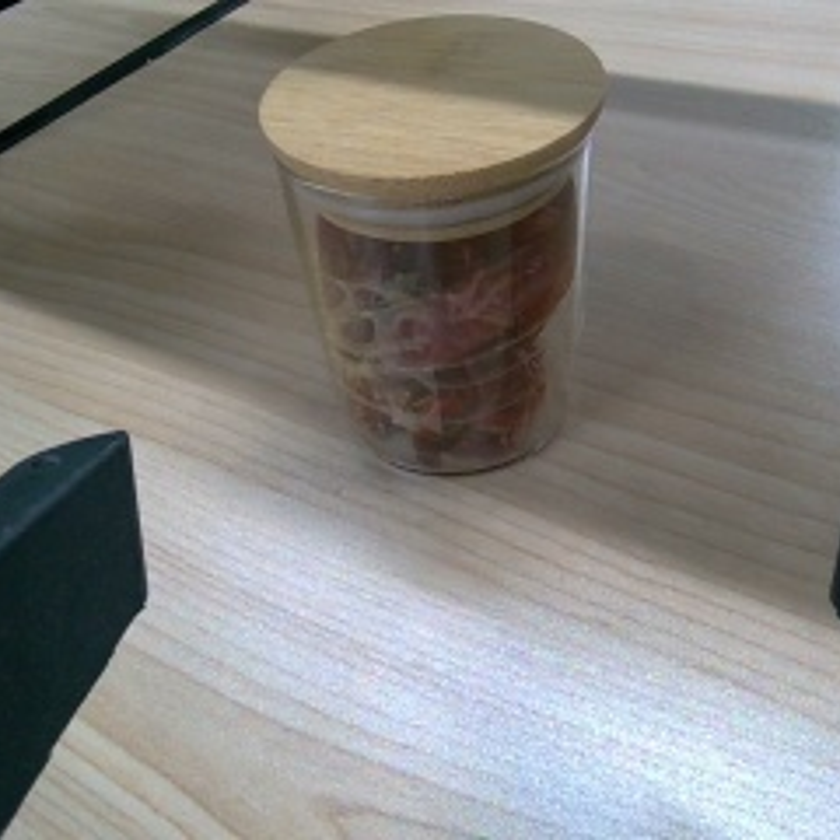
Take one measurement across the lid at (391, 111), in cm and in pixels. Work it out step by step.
Actual size ≈ 6.0 cm
Edge pixels: (264, 121), (603, 97)
Apparent size = sqrt((603 - 264)^2 + (121 - 97)^2) = 340 px
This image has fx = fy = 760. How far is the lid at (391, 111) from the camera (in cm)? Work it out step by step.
Distance from the camera = focal length * actual size / apparent size = 760 * 6.0 / 340 = 13.4 cm
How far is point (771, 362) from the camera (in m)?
0.20
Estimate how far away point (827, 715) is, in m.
0.14
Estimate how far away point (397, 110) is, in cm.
13.6
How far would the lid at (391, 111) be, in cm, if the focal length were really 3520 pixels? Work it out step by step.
Distance from the camera = focal length * actual size / apparent size = 3520 * 6.0 / 340 = 62.1 cm
